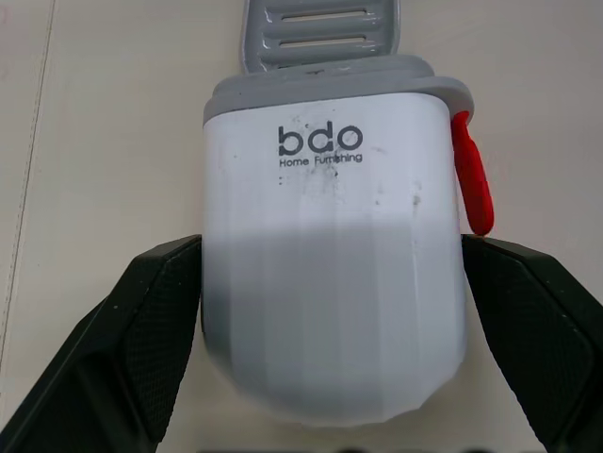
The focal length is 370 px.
The camera is separated from the cover located at (325, 77) by 8.7 cm.
The distance between the camera and point (33, 34) comes out to 15.9 cm.
The actual distance between the cover located at (325, 77) and point (235, 102) is close to 2.3 cm.
Point (396, 360) appears at a camera distance of 7.3 cm.
Seen from the camera, point (165, 392) lies at a depth of 7.0 cm.
Seen from the camera, point (218, 118) lies at a depth of 9.1 cm.
Going straight from point (513, 355) to point (218, 118) covers 8.4 cm.
